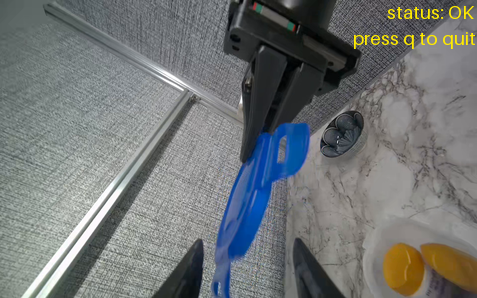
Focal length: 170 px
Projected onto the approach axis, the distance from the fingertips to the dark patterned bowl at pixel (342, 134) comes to 0.335 m.
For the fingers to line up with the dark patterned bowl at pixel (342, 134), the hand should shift 0.253 m right.
